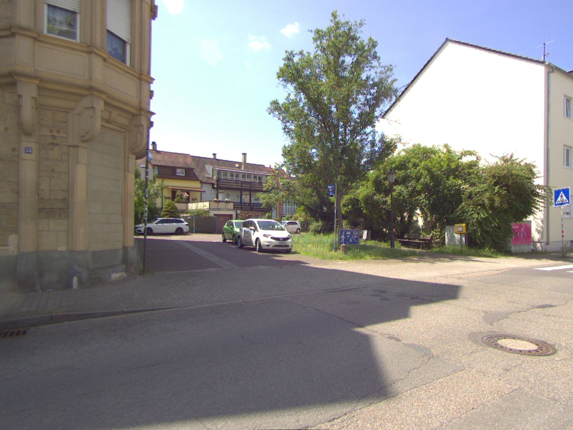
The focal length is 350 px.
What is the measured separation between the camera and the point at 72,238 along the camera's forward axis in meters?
7.65

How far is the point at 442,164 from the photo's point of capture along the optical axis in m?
19.0

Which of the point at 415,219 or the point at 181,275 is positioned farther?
the point at 415,219

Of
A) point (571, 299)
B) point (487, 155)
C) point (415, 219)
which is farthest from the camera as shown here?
point (415, 219)

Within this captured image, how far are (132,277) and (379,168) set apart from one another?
17.2 metres

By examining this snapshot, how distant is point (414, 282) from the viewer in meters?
8.81

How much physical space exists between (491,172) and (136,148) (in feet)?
51.8

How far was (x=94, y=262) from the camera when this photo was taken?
8.23 metres

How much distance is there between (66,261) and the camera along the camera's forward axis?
7598 mm

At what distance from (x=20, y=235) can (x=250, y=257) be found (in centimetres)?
725

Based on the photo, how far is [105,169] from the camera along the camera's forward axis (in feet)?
28.2

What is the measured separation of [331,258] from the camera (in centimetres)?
1342

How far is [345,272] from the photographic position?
33.9 feet

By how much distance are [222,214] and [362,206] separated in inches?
776

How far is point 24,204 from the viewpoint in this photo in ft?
23.8

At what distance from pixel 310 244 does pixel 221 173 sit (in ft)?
106

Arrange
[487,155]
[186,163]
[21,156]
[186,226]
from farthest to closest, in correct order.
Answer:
1. [186,163]
2. [186,226]
3. [487,155]
4. [21,156]

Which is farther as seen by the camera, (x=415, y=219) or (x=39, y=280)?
(x=415, y=219)

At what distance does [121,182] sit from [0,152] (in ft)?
7.98

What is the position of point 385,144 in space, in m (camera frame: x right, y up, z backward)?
(5.03, 3.44, -17.87)

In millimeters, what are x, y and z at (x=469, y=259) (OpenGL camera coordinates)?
(7187, -1682, -13648)

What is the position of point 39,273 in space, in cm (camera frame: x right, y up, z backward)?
(-509, -116, -740)

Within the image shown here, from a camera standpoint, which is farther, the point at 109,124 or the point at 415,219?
the point at 415,219
